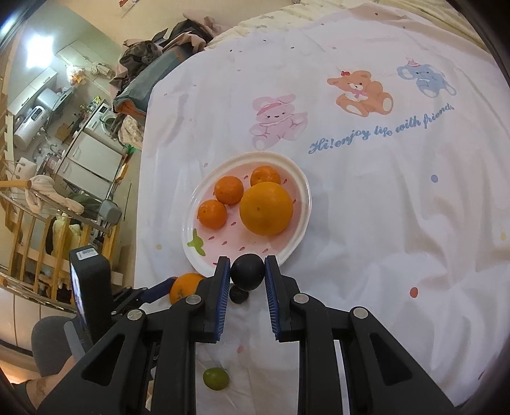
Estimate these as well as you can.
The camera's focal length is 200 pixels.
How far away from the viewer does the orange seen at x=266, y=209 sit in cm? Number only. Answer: 22
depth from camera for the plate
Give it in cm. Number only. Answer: 29
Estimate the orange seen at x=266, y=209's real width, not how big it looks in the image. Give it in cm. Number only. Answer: 6
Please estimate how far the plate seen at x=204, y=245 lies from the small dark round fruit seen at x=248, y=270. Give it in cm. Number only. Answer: 19
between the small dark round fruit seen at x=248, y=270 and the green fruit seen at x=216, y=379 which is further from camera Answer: green fruit
